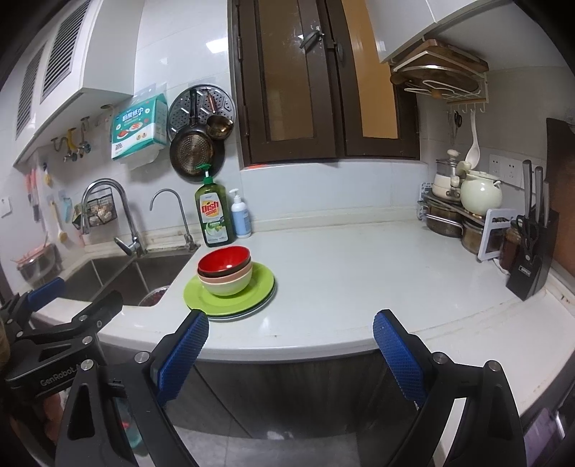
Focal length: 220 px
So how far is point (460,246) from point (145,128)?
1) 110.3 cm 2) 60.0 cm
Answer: 1) 110.3 cm
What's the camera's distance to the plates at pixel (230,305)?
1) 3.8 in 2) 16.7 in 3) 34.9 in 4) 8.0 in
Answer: 2) 16.7 in
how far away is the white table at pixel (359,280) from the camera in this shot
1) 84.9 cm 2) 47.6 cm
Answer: 2) 47.6 cm
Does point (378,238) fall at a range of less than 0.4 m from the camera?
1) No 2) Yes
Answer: 1) No
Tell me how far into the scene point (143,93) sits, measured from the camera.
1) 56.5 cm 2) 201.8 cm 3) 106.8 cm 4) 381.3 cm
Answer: 1) 56.5 cm
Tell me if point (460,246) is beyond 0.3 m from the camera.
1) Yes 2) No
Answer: 1) Yes
